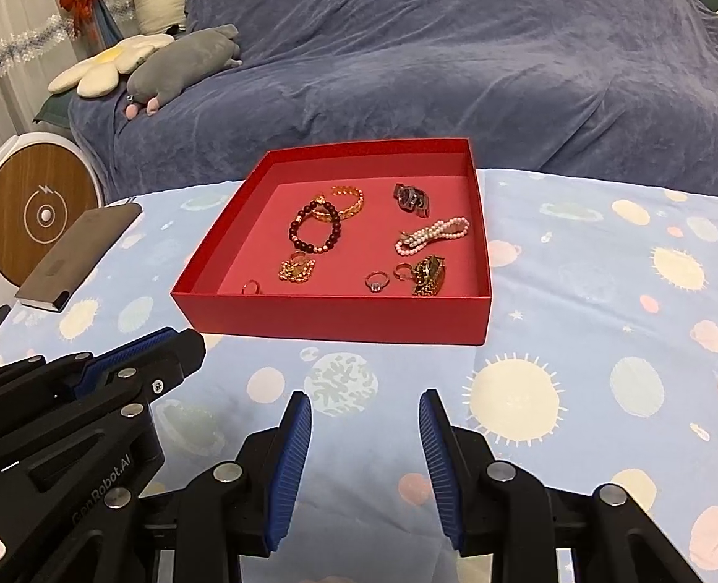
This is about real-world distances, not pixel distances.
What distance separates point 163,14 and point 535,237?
184.7 centimetres

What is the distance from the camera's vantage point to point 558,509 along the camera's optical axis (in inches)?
2.60

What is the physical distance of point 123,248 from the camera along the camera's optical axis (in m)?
0.441

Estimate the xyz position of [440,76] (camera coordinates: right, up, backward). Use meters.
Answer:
(0.179, 0.481, -0.742)

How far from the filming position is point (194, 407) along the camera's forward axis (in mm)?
259

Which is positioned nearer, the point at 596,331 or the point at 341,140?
the point at 596,331

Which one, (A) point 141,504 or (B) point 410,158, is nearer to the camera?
(A) point 141,504

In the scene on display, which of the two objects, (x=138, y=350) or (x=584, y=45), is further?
(x=584, y=45)

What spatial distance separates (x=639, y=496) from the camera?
15.8cm

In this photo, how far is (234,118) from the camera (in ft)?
2.855

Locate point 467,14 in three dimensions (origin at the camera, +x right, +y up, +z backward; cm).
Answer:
(32.2, 83.3, -88.8)

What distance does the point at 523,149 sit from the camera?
0.743 m

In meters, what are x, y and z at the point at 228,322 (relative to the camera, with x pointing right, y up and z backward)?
(-0.103, -0.024, -0.288)

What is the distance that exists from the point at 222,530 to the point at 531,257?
0.313m

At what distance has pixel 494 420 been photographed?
0.718 feet

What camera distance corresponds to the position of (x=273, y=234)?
0.392 m

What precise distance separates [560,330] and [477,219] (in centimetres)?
11.8

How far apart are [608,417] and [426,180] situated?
1.032ft

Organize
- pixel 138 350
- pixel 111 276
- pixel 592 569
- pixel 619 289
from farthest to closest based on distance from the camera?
pixel 111 276, pixel 619 289, pixel 138 350, pixel 592 569

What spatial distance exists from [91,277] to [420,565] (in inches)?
19.18

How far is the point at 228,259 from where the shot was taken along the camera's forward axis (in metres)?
0.362

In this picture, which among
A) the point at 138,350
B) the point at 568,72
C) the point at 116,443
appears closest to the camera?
the point at 116,443

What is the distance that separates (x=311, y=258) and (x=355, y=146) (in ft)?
0.498
